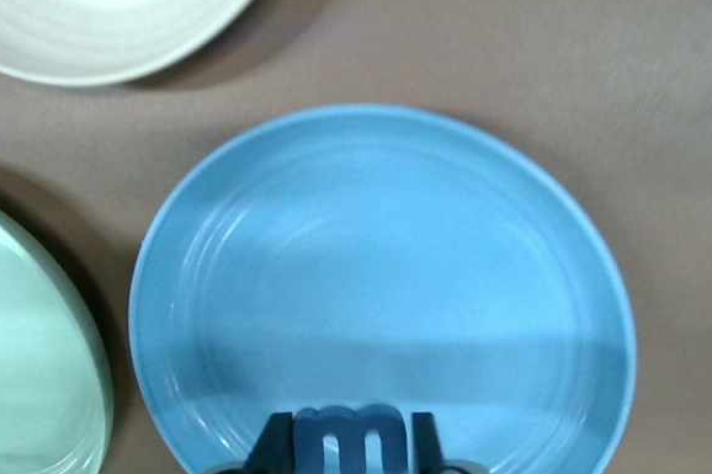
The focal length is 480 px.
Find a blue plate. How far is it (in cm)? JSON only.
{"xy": [479, 237], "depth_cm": 17.9}
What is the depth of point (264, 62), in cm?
18.0
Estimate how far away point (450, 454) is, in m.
0.21
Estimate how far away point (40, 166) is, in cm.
20.7
